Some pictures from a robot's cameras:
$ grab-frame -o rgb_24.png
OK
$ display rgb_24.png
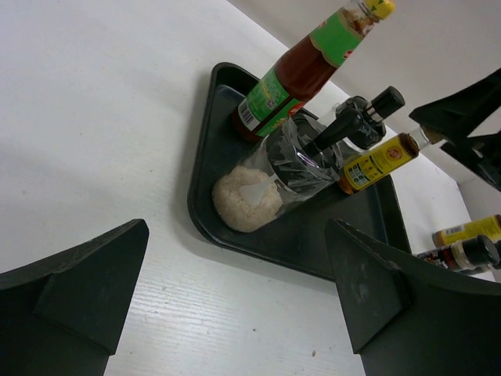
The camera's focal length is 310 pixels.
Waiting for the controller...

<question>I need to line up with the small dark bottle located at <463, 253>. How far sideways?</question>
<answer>Roughly 29.6 cm right for the small dark bottle located at <463, 253>.</answer>
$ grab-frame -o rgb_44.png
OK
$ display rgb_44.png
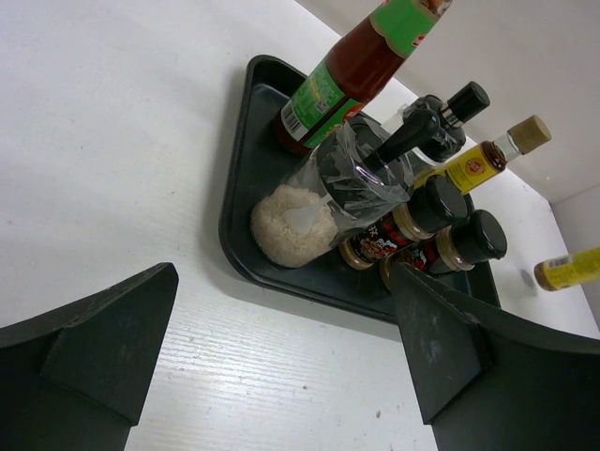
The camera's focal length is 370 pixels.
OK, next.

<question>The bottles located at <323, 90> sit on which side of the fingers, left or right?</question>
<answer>Pretty sure it's right.</answer>
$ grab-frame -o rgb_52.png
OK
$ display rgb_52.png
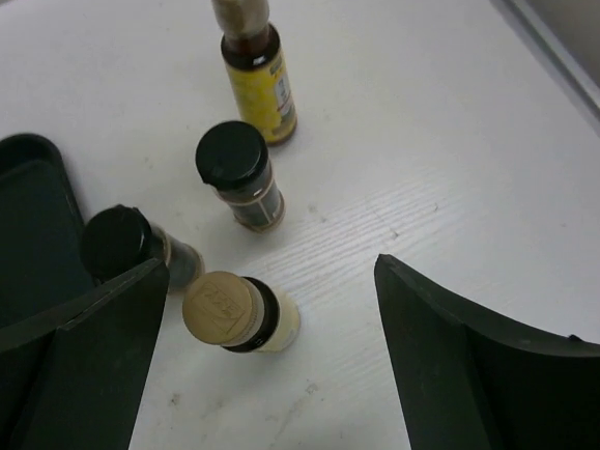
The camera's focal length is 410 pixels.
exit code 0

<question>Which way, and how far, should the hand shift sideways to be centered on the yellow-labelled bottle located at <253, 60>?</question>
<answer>1.2 cm left, roughly.</answer>
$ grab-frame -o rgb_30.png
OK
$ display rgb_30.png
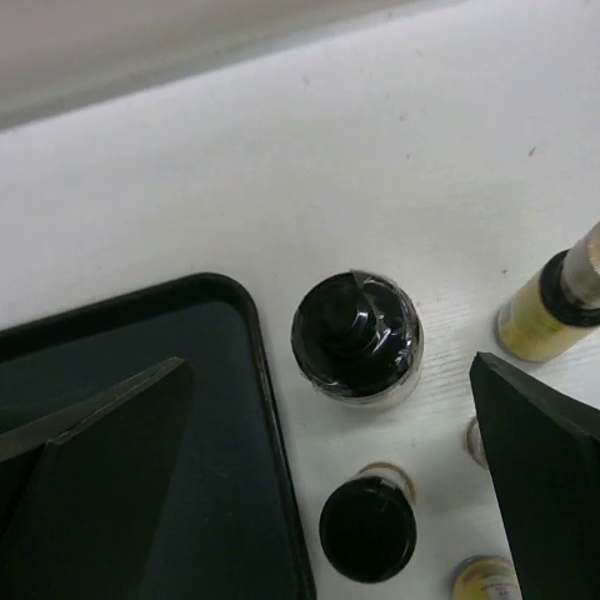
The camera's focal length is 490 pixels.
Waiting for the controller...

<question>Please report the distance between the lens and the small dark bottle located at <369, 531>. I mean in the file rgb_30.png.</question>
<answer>I'd say 20.2 cm.</answer>
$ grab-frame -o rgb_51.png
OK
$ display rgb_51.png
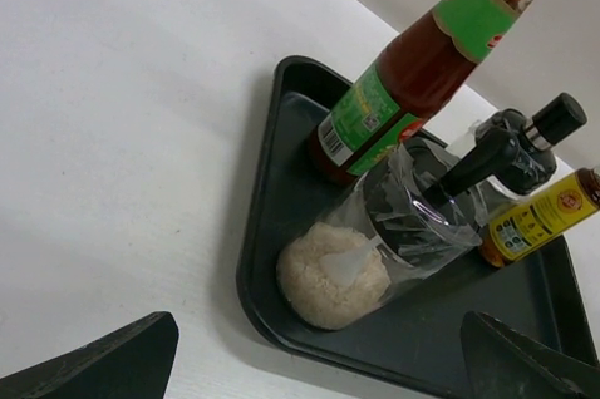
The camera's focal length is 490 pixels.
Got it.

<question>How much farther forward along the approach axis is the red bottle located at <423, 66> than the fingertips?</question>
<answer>About 18.9 cm along the axis.</answer>
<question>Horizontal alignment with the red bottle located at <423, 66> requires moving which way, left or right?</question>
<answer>Looks like right.</answer>
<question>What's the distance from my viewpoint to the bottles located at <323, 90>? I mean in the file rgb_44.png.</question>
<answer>The bottles located at <323, 90> sit about 29.4 cm away.</answer>
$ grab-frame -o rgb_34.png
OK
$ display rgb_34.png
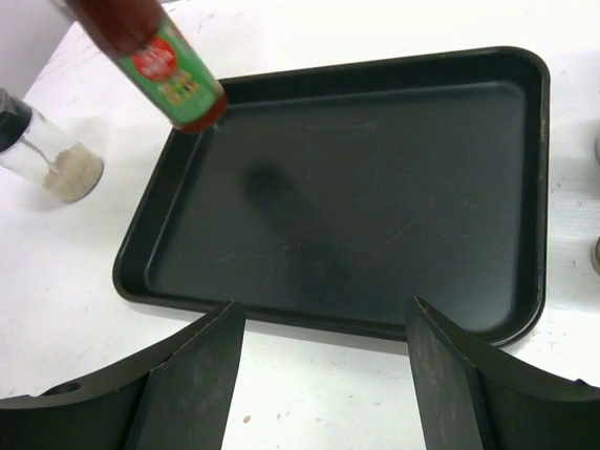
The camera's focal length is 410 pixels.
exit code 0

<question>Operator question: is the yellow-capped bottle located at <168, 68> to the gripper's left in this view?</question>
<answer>yes</answer>
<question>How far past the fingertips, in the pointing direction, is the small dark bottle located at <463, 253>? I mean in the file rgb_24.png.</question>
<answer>Roughly 11.1 cm.</answer>
